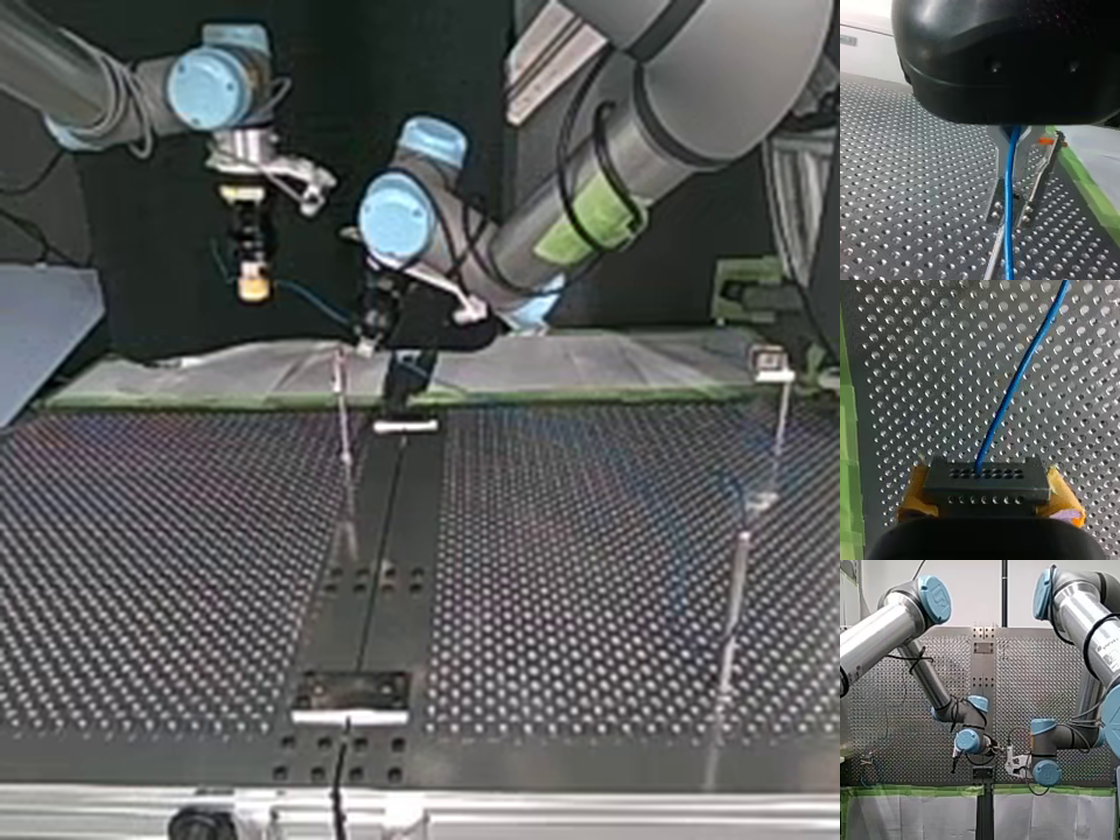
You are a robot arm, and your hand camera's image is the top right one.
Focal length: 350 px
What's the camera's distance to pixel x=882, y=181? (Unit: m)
0.42 meters, roughly.
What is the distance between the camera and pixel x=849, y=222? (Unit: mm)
344 millimeters or so.
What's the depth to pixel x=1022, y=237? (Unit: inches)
The depth is 15 inches.
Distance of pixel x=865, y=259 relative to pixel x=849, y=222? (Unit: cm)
Roughly 5 centimeters in a straight line.
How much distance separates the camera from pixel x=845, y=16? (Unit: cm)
It's roughly 118 centimeters from the lens.
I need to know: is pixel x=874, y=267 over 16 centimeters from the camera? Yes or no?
Yes
